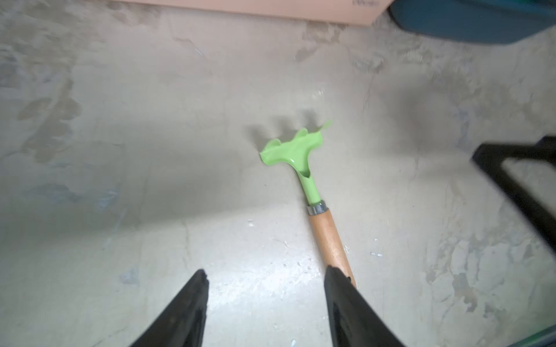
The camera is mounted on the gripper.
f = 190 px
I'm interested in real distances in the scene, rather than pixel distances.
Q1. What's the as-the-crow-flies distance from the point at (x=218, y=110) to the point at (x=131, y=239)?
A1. about 13.7 cm

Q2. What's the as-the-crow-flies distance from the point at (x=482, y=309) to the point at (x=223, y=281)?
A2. about 32.0 cm

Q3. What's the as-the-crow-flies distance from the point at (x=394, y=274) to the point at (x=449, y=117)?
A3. about 20.2 cm

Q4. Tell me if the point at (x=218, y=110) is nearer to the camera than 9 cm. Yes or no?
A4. no

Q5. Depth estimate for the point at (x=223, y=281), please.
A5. about 18.5 cm

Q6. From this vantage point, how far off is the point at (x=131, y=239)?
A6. about 17.3 cm

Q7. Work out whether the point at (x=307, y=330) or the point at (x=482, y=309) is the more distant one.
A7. the point at (x=482, y=309)

